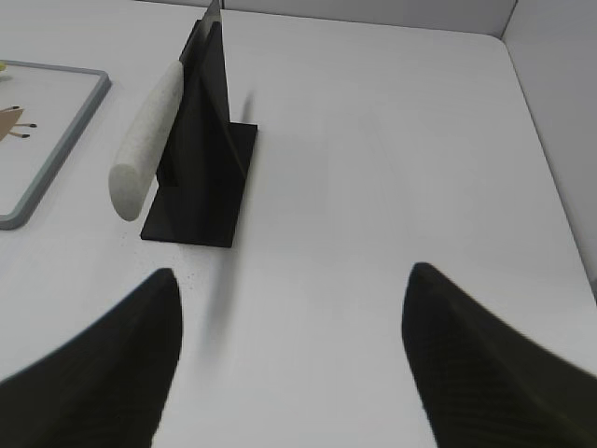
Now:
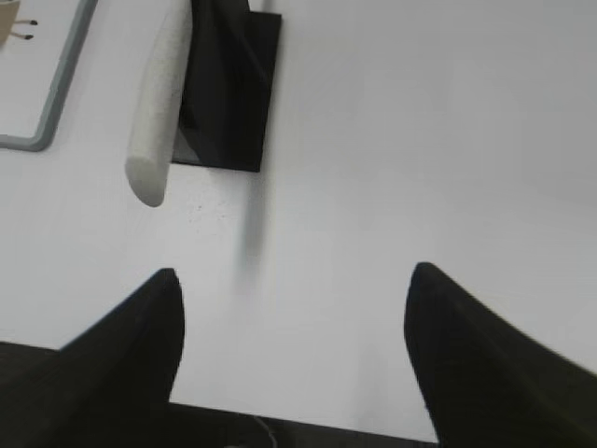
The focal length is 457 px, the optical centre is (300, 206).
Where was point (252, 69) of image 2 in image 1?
[230, 157]
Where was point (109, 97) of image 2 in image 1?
[92, 185]
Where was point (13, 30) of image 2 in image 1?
[12, 130]
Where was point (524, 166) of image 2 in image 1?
[482, 247]
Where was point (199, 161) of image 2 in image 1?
[172, 237]
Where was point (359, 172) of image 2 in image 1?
[328, 249]
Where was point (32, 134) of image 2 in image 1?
[8, 212]
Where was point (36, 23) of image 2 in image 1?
[35, 126]
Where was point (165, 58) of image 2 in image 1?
[158, 102]
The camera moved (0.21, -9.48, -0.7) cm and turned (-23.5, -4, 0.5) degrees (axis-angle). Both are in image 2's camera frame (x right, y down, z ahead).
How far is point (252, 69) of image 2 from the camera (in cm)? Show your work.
In image 1: (230, 157)
Lens distortion: small
With the camera's turn undone = (230, 157) rotated by (23.5, 4, -0.5) degrees = (254, -52)
Disparity in y = -52 - 69 = -121 px
Pixels from centre = -52 - 206 = -258 px
Depth = (focal length * move down - pixels from centre * move ahead) / disparity = (457 * (-9.48) - (-258) * (-0.7)) / (-121) = (-4332.36 - 180.6) / (-121) = -4512.96 / (-121) = 37.3 cm
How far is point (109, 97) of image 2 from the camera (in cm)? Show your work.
In image 1: (92, 185)
Lens distortion: small
With the camera's turn undone = (92, 185) rotated by (23.5, 4, -0.5) degrees = (108, -12)
Disparity in y = -12 - 97 = -109 px
Pixels from centre = -12 - 206 = -218 px
Depth = (focal length * move down - pixels from centre * move ahead) / disparity = (457 * (-9.48) - (-218) * (-0.7)) / (-109) = (-4332.36 - 152.6) / (-109) = -4484.96 / (-109) = 41.1 cm
